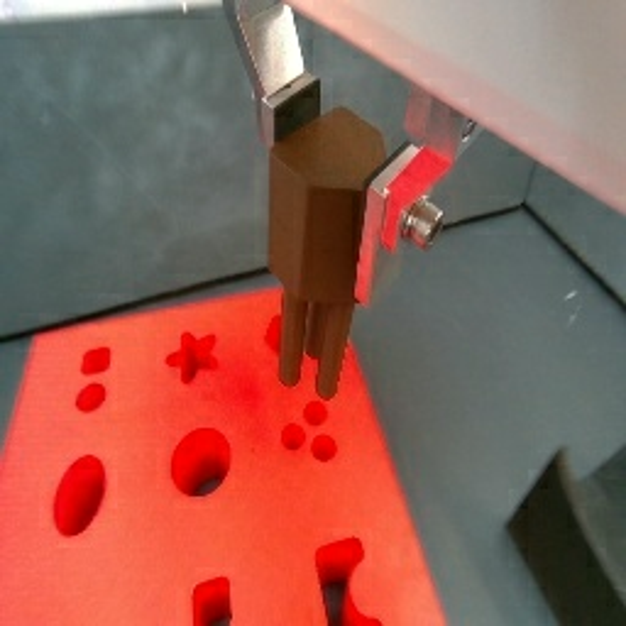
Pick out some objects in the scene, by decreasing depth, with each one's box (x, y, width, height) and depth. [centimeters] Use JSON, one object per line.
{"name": "red board with holes", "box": [0, 291, 445, 335], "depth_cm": 22.8}
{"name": "black plastic part", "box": [509, 447, 117, 179], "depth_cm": 21.2}

